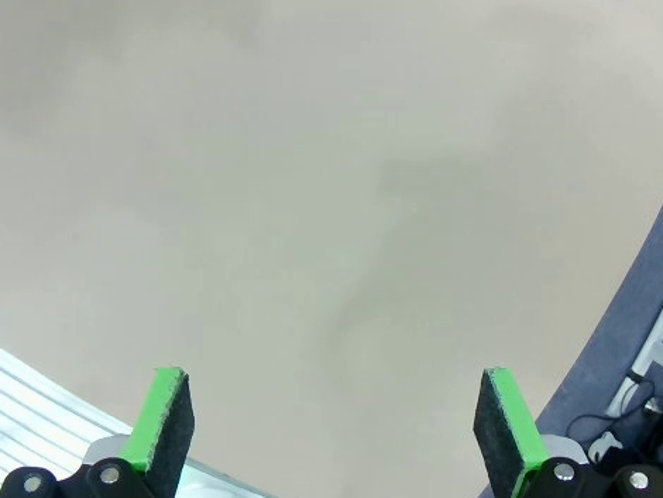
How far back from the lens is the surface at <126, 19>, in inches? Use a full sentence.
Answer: The picture puts the surface at <126, 19> at a depth of 13 inches.
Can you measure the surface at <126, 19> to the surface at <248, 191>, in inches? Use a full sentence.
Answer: Measured in 3D, the distance from the surface at <126, 19> to the surface at <248, 191> is 6 inches.
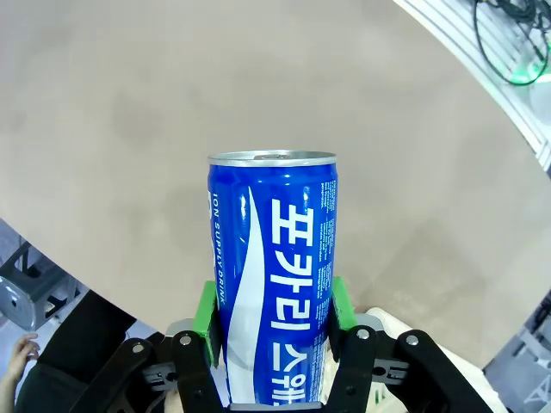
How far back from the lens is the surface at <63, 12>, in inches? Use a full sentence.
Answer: The picture puts the surface at <63, 12> at a depth of 12 inches.
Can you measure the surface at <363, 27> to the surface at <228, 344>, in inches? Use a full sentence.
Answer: Measured in 3D, the distance from the surface at <363, 27> to the surface at <228, 344> is 15 inches.
